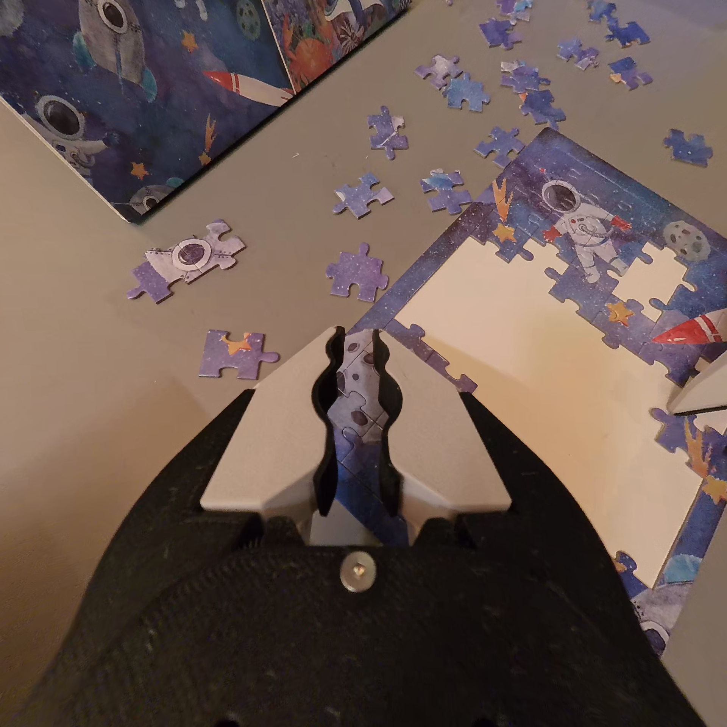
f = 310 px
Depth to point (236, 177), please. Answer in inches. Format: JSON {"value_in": 8.1}
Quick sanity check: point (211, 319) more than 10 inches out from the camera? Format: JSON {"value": false}
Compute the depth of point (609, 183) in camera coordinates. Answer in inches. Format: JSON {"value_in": 8.8}
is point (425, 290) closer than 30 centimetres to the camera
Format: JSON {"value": true}
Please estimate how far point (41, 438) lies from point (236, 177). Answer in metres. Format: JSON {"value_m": 0.187}
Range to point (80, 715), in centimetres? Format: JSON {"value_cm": 3.7}
